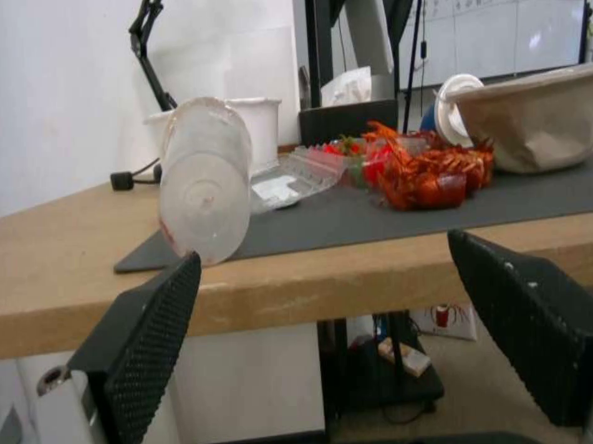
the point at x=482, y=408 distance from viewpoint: 1042 mm
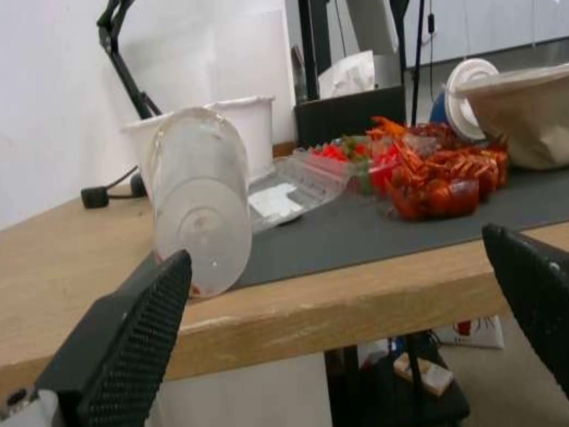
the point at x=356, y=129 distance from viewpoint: 710 mm
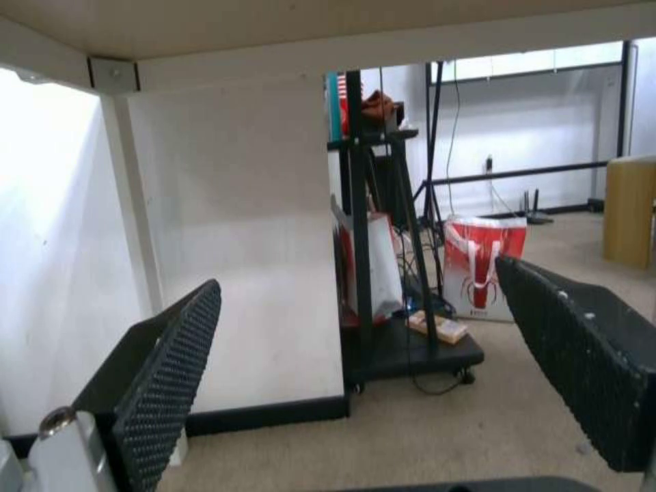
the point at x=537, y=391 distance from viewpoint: 936 mm
